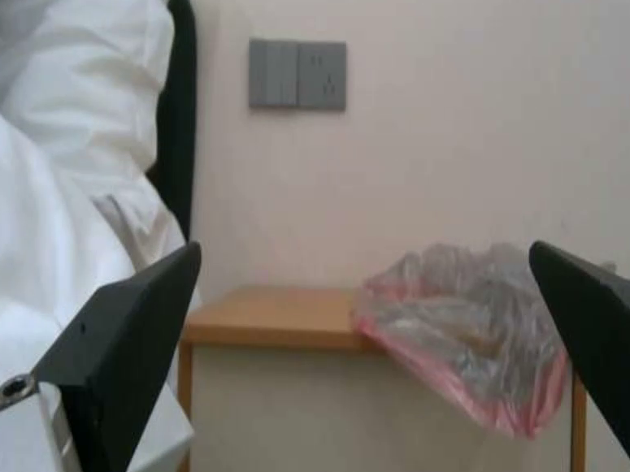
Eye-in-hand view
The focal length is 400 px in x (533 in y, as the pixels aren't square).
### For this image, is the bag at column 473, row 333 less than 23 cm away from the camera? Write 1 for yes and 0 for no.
0

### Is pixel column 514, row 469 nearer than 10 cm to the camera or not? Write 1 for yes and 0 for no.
0

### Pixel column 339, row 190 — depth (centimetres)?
The camera is 72.1 cm from pixel column 339, row 190.

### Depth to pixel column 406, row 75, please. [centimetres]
Depth: 71.0 cm.

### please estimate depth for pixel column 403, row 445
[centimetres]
About 36.6 cm.

